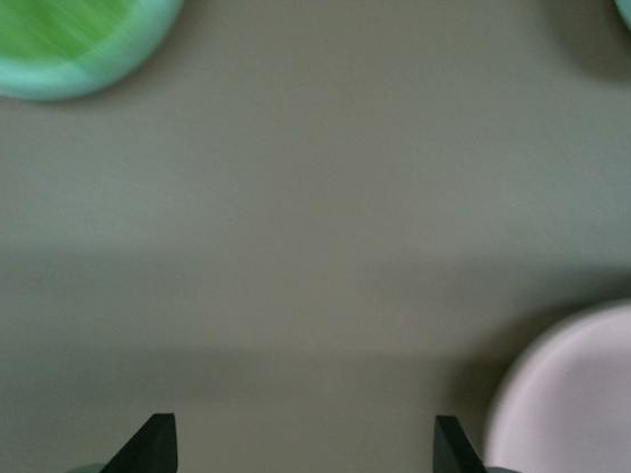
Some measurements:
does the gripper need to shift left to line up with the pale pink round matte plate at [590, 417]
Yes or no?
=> no
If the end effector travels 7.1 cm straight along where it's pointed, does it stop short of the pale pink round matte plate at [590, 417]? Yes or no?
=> yes
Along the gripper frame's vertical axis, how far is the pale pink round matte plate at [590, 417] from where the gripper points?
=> 4.2 cm down
